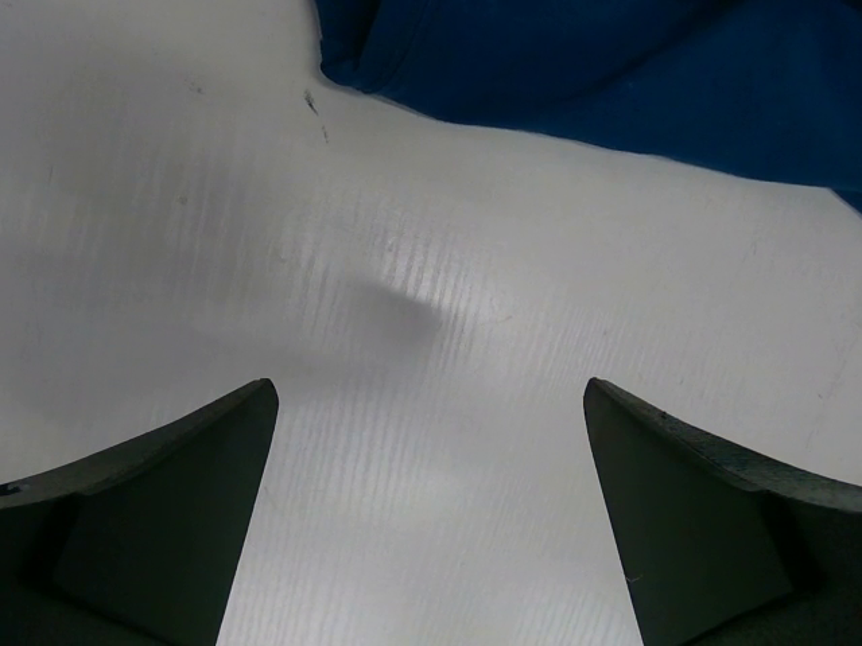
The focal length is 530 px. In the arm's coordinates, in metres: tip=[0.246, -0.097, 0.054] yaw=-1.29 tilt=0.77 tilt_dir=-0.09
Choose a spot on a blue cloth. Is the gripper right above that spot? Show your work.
Blue cloth: at (744, 88)
Where the gripper would land: (386, 356)
Offset right in the picture ~ 0.145 m
Offset up in the picture ~ 0.102 m
Picture right, in the arm's axes = (cos(yaw), sin(yaw)) = (cos(-1.29), sin(-1.29)) = (0.277, -0.961)
Picture up, in the arm's axes = (-sin(yaw), cos(yaw)) = (0.961, 0.277)
Move = offset right * picture right + offset up * picture up = 0.145 * (0.277, -0.961) + 0.102 * (0.961, 0.277) = (0.138, -0.111) m
Target = tip + move = (0.246, -0.097) + (0.138, -0.111) = (0.384, -0.208) m
Length of the move = sqrt(0.138**2 + (-0.111)**2) = 0.177 m
Lined up (within 0.02 m)? 0.177 >= 0.02, so no
